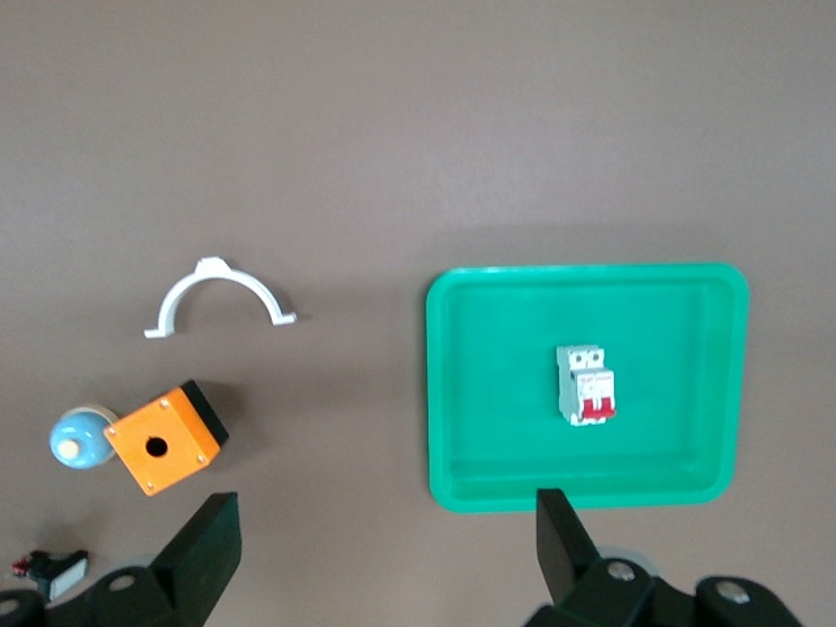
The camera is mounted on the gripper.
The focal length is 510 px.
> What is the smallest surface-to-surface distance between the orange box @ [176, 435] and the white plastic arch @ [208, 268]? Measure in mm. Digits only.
49
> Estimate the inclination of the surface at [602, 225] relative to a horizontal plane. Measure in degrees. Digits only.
0
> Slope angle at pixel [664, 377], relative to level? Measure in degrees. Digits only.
0
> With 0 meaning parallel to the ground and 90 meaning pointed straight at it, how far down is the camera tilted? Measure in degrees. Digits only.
80
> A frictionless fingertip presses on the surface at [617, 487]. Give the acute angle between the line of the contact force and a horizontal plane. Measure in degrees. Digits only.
37
